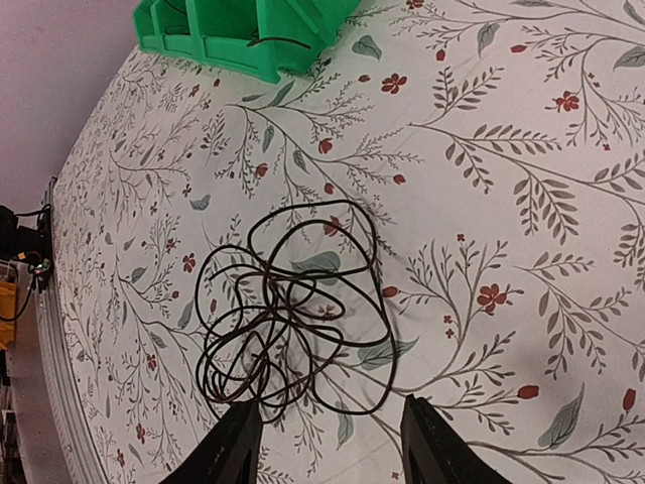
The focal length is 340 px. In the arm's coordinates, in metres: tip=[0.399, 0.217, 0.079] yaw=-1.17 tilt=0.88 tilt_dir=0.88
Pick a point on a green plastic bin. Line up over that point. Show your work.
Green plastic bin: pixel (214, 32)
Spot straight below the gripper: (402, 385)
Error right in the image: about -0.128 m
Error up in the image: about 0.285 m
Image right, in the arm's axes = (cos(yaw), sin(yaw)) = (cos(-1.17), sin(-1.17)) = (0.390, -0.921)
Image up, in the arm's axes = (-sin(yaw), cos(yaw)) = (0.921, 0.390)
Move = error right * image right + error up * image up = -0.128 * (0.390, -0.921) + 0.285 * (0.921, 0.390) = (0.213, 0.229) m
Target = tip + move = (0.399, 0.217) + (0.213, 0.229) = (0.612, 0.446) m
Length of the move = sqrt(0.213^2 + 0.229^2) = 0.313 m
Lined up before the move (within 0.02 m)? 0.313 >= 0.02, so no
